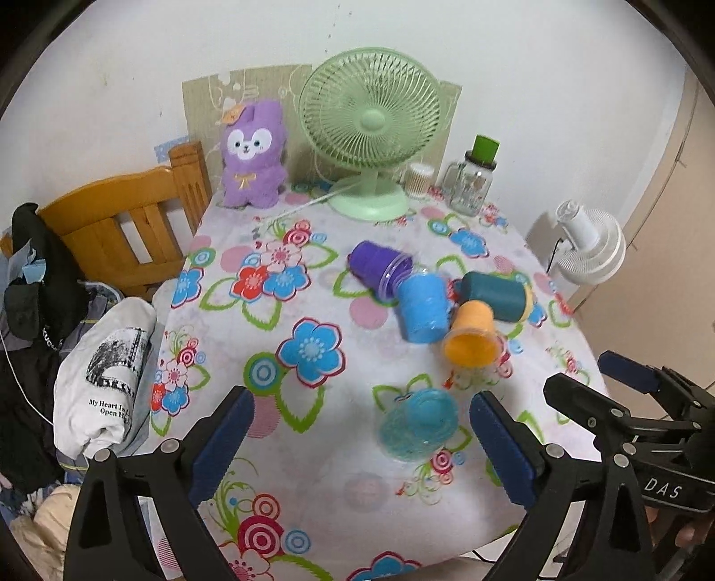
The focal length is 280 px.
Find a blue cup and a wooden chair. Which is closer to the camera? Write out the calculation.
Blue cup: pixel (422, 308), depth ≈ 33.1 cm
Wooden chair: pixel (155, 232), depth ≈ 54.5 cm
Depths: 33.1 < 54.5
Closer to the camera: blue cup
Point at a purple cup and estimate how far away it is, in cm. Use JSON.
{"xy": [380, 268], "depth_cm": 35.7}
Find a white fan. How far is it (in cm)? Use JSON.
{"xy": [589, 246], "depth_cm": 62.6}
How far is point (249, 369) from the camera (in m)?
0.313
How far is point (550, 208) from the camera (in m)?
0.754
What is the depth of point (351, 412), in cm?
29.8
